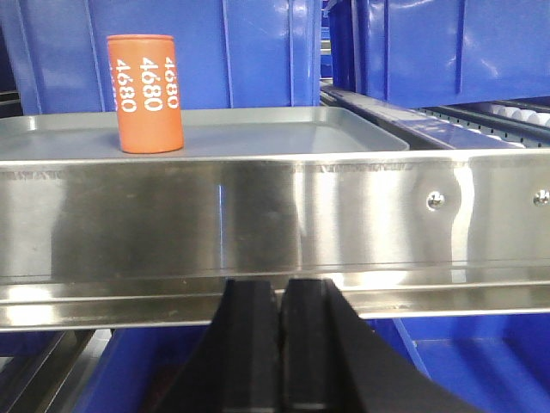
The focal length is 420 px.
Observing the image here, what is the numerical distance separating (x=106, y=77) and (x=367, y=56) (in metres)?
0.35

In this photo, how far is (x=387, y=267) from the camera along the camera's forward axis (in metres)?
0.23

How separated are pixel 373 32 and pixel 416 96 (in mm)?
112

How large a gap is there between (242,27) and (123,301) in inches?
12.52

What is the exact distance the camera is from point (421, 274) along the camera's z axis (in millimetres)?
236

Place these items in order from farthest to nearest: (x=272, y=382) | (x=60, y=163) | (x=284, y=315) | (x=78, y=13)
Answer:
(x=78, y=13) > (x=60, y=163) > (x=284, y=315) > (x=272, y=382)

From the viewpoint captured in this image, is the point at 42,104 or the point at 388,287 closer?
the point at 388,287

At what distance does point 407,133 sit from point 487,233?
0.270ft

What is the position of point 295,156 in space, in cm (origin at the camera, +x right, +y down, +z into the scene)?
(1.0, -1.7, 20.8)

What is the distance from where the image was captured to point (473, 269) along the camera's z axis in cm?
23.9

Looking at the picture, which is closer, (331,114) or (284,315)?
(284,315)

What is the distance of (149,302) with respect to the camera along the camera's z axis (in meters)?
0.24

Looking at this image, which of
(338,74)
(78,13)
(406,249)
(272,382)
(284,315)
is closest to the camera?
(272,382)

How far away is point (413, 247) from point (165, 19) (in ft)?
1.14

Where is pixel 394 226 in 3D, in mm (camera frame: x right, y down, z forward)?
(64, 19, 228)

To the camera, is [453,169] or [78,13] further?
[78,13]

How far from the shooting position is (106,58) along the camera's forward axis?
17.64 inches

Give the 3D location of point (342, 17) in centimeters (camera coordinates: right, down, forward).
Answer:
(10.6, -27.1, 66.5)

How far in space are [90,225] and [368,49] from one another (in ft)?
1.61

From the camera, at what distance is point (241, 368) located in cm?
7.6

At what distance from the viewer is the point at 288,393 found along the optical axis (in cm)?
7.3

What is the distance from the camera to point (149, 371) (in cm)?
85.0

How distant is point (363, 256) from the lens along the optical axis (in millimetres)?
228
